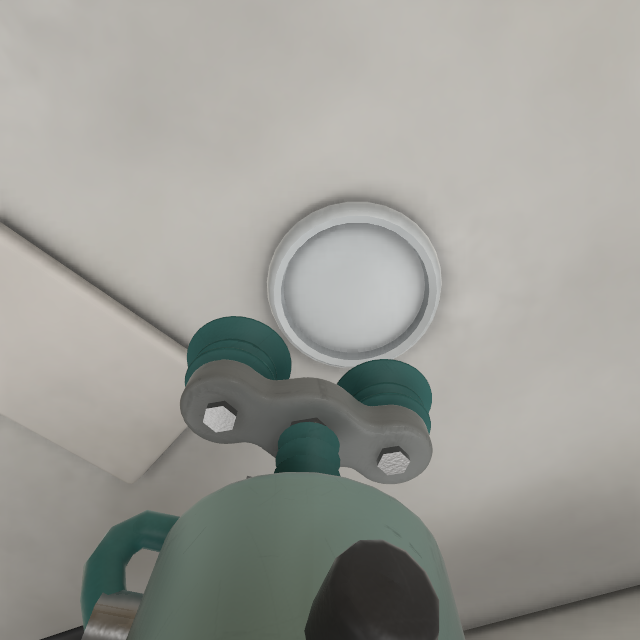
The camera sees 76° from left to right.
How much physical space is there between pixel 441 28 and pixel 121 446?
0.405 meters

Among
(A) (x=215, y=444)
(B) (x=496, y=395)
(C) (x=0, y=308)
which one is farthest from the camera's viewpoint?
(A) (x=215, y=444)

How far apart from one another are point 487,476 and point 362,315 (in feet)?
0.728

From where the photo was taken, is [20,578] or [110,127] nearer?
[110,127]

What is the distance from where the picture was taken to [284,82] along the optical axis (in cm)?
26.1

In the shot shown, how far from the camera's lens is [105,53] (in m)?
0.256

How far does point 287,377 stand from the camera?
130 mm

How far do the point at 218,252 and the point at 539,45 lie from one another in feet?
0.815

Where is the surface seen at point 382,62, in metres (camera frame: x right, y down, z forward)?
(0.039, -0.161, 0.255)

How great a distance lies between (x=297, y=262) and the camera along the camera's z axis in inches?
11.97

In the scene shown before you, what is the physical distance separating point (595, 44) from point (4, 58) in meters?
0.367

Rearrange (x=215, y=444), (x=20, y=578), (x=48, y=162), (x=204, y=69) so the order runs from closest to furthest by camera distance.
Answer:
(x=204, y=69) < (x=48, y=162) < (x=215, y=444) < (x=20, y=578)

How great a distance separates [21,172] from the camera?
11.30 inches

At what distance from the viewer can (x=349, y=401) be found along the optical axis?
0.361 ft

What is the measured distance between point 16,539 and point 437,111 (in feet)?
1.946

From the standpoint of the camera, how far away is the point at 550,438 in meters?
0.382

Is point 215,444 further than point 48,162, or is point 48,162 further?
point 215,444

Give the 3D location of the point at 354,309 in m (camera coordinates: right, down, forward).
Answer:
(0.027, -0.008, 0.320)

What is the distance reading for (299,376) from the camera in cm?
35.7

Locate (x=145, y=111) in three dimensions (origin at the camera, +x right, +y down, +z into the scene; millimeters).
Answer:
(-115, -137, 269)

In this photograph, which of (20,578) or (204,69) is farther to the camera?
(20,578)

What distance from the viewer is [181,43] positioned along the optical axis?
253 millimetres

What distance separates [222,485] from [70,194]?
29.6cm
